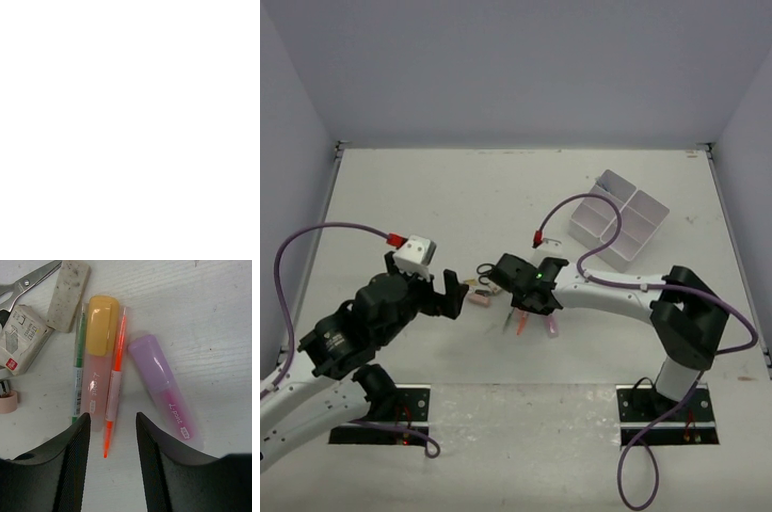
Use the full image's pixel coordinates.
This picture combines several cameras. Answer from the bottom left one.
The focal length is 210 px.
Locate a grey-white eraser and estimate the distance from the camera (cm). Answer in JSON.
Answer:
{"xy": [68, 294], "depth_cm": 15.8}

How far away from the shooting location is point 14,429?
0.21m

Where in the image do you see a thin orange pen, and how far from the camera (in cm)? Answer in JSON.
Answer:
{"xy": [116, 386], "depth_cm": 18.4}

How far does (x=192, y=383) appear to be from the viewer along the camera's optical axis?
0.18 metres

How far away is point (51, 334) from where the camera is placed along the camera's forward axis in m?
0.18

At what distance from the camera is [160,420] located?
19.8cm

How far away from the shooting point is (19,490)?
0.146 feet

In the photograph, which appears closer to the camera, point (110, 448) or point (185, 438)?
point (185, 438)

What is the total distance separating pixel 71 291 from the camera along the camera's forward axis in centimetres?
15.7

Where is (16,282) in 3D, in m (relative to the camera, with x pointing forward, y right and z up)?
(0.165, -0.090, 0.085)

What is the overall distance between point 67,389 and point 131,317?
0.289 ft

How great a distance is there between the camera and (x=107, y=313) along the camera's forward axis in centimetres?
15.6

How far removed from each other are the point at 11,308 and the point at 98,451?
6.11 inches

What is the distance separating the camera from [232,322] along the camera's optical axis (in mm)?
169

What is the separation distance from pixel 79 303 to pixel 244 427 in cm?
18.4

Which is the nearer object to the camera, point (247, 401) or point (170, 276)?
point (170, 276)

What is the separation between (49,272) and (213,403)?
0.18 m

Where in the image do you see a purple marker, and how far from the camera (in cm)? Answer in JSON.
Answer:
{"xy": [163, 386], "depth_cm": 17.1}

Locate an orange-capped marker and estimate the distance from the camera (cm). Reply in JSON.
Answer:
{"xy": [100, 360], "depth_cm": 17.0}

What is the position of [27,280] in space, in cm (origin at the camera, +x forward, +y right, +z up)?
(16.4, -8.0, 8.6)

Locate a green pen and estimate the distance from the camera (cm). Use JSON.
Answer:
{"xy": [78, 365], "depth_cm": 17.8}

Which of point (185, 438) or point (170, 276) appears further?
point (185, 438)

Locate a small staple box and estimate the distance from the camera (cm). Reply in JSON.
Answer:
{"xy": [23, 339], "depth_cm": 16.6}
